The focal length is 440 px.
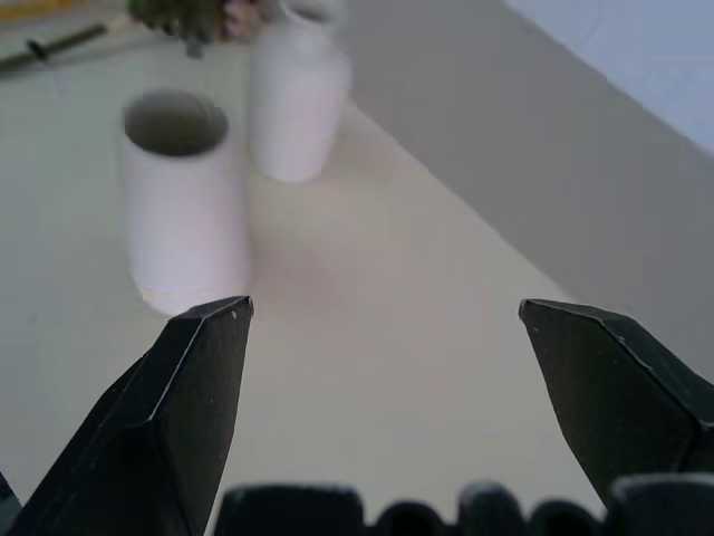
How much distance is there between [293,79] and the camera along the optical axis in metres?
0.321

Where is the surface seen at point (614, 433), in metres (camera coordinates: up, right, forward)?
(-0.028, 0.044, 0.072)

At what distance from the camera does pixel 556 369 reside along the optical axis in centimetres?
9.0

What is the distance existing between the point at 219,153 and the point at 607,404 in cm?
20.1

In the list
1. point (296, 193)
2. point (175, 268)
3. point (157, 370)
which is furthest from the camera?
point (296, 193)

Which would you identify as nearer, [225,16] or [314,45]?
[314,45]

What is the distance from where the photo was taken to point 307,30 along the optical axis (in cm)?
30.3

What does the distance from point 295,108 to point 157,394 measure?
0.314 m

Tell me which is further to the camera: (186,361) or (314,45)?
(314,45)

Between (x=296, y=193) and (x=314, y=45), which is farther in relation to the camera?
(x=296, y=193)

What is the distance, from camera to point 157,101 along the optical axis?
0.235 m

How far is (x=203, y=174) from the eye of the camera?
223 millimetres

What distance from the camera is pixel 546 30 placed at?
26.25 inches

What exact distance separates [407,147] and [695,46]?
411 mm

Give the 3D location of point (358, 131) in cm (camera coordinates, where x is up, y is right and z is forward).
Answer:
(14.7, 0.8, 47.7)

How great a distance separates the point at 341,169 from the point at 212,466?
0.389 metres

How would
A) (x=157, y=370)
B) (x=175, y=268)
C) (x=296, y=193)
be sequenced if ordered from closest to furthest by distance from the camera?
1. (x=157, y=370)
2. (x=175, y=268)
3. (x=296, y=193)

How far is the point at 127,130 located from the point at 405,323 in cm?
24.5

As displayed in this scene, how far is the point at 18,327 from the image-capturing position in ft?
0.935

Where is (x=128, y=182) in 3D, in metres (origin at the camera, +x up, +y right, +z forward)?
(0.045, -0.118, 0.231)

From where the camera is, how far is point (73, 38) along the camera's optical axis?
0.418 metres

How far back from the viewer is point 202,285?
0.959 ft

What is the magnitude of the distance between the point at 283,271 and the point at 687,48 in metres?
0.602
